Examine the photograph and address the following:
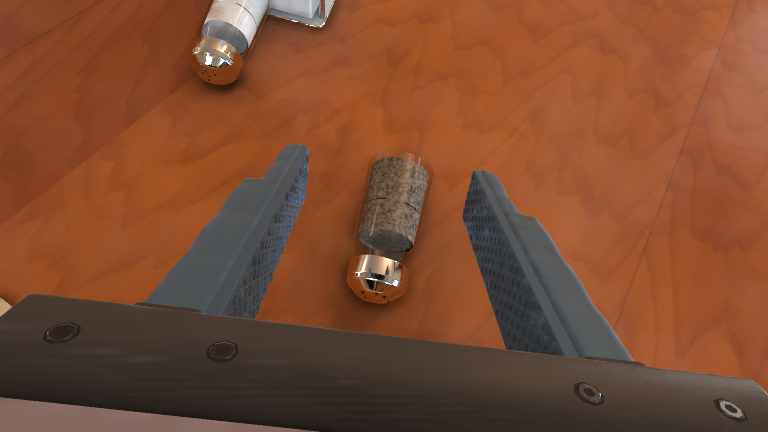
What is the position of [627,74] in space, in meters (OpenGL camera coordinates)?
(0.208, 0.121, -0.391)

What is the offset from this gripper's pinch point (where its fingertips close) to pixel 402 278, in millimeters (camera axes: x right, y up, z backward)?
(8, -49, -38)

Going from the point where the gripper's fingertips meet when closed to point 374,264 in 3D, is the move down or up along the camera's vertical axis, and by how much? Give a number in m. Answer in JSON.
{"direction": "down", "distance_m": 0.041}

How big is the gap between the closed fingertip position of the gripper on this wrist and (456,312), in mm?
103

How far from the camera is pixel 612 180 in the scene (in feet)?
1.090

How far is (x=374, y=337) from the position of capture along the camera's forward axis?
78 mm

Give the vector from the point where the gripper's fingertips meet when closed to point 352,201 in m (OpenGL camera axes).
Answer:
(-0.022, -0.006, -0.090)

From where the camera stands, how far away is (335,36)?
1.216 ft

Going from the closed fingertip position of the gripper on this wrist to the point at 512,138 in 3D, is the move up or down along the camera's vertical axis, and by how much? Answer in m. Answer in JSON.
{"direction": "up", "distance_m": 0.043}

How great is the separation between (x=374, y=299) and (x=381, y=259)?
0.023 m

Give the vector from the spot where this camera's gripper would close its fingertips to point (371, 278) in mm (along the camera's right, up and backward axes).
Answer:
(-8, -48, -32)

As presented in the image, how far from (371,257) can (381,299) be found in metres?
0.024

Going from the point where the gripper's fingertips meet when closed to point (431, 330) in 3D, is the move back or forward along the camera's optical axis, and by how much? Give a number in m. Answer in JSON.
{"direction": "forward", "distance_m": 0.055}

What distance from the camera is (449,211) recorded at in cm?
30.3

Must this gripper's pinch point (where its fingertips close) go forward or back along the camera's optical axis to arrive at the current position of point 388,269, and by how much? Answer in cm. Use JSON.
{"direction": "forward", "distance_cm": 3.4}

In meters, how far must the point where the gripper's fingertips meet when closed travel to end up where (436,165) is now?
0.119

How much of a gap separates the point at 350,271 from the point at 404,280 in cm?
3.0

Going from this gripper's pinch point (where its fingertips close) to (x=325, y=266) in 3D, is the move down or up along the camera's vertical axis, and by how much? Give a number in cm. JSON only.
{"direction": "down", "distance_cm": 4.5}

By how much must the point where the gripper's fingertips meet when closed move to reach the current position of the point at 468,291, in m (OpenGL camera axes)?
(0.049, -0.061, -0.069)

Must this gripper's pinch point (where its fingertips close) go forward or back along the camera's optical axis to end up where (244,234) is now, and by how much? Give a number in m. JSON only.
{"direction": "back", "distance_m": 0.085}
